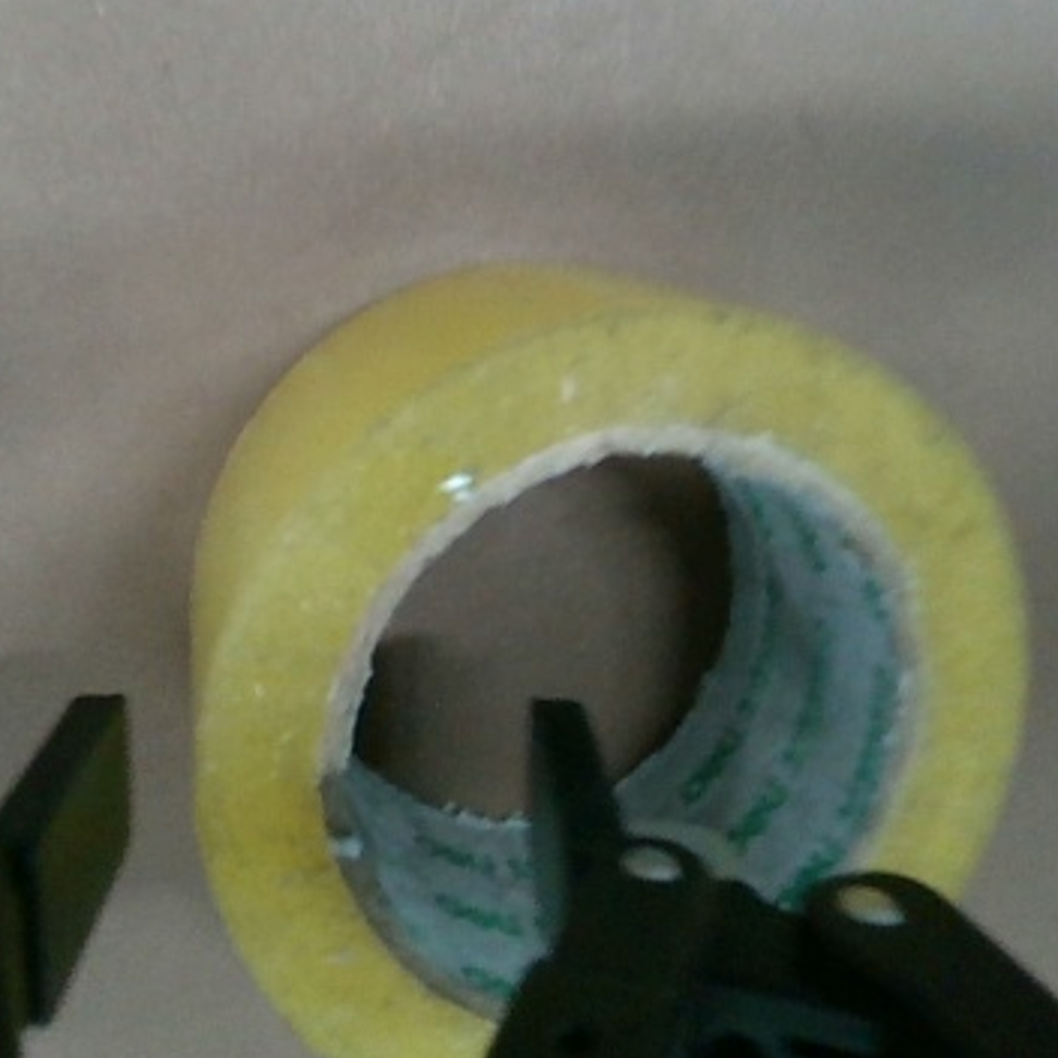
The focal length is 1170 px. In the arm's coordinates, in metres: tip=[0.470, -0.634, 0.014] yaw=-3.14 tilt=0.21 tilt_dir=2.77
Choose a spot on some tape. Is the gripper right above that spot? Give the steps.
Tape: at (846, 740)
Going straight down, the gripper lands at: (324, 802)
Gap right in the image ≈ 0.071 m
Gap up in the image ≈ 0.009 m
Image right, in the arm's axes = (cos(yaw), sin(yaw)) = (cos(-3.14), sin(-3.14)) = (-1.000, -0.002)
Image up, in the arm's axes = (-sin(yaw), cos(yaw)) = (0.002, -1.000)
Move = gap right × image right + gap up × image up = 0.071 × (-1.000, -0.002) + 0.009 × (0.002, -1.000) = (-0.071, -0.009) m
Target = tip + move = (0.470, -0.634) + (-0.071, -0.009) = (0.399, -0.643) m
Distance to move = √((-0.071)² + (-0.009)²) = 0.072 m
Lined up (within 0.02 m)? 0.072 ≥ 0.02, so no
